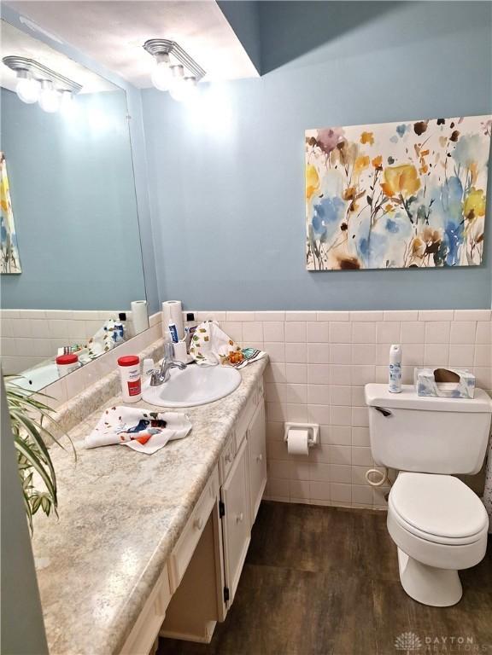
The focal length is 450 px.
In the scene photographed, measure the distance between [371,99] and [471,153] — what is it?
488 mm

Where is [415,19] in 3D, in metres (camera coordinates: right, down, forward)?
(0.71, -1.29, 1.87)

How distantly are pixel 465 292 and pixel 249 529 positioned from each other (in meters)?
1.46

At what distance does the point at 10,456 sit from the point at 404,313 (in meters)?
1.88

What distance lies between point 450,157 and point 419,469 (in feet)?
4.61

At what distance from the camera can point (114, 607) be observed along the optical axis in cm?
82

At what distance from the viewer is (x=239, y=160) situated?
2.16 metres

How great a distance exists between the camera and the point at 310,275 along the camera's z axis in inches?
86.8

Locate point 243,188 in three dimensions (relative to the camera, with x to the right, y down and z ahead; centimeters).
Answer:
(-1, -68, 219)

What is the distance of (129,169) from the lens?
6.97ft

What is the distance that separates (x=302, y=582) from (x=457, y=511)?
2.39 feet

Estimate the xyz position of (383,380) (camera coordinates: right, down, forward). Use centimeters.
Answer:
(69, 27, 223)

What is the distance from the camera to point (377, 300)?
85.2 inches

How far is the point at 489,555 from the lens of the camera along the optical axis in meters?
2.06

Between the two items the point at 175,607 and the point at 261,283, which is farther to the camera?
the point at 261,283

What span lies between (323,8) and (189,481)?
2014mm

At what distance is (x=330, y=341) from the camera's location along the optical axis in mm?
2242

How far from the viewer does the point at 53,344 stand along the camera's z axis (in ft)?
5.17

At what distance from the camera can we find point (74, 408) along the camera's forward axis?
1574 mm

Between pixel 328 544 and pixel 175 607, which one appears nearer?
pixel 175 607
